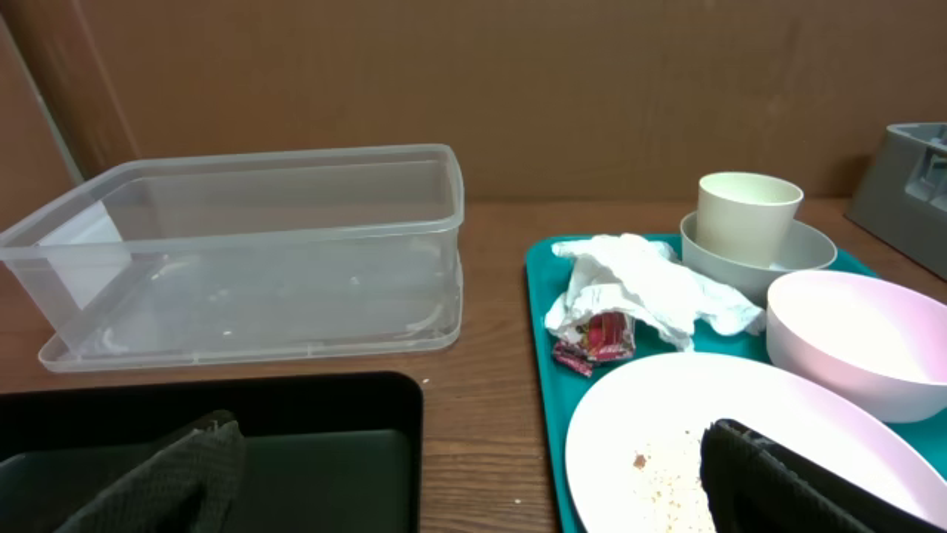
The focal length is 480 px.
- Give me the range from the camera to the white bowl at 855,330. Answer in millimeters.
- about 343 millimetres
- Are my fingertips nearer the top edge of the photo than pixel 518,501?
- yes
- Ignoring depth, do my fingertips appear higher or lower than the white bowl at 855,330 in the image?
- lower
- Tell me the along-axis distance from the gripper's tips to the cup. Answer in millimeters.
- about 288 millimetres
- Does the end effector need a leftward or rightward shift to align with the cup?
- right
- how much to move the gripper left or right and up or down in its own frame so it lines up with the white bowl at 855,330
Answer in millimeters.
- right 275 millimetres and down 119 millimetres
